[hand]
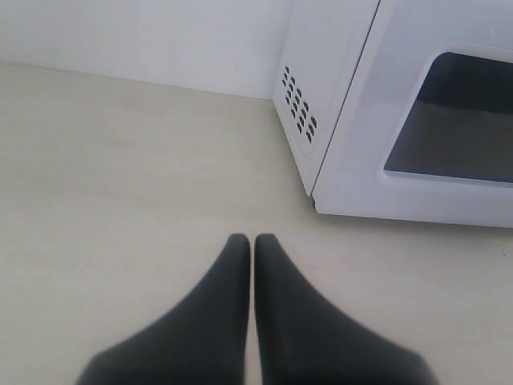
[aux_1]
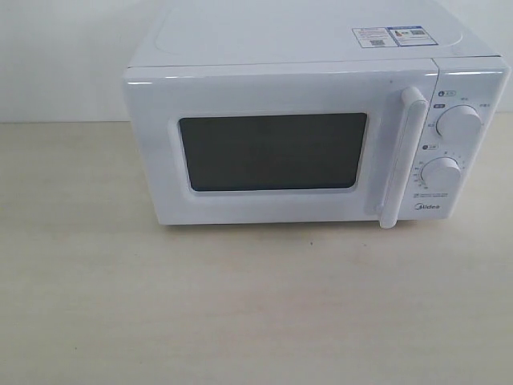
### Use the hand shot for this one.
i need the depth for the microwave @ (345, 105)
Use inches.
15 inches

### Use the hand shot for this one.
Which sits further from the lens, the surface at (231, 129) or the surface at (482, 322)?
The surface at (231, 129)

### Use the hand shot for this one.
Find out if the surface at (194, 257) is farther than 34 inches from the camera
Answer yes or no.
No

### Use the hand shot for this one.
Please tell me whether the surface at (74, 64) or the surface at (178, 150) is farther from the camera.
The surface at (74, 64)

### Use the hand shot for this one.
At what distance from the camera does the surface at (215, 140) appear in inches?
21 inches

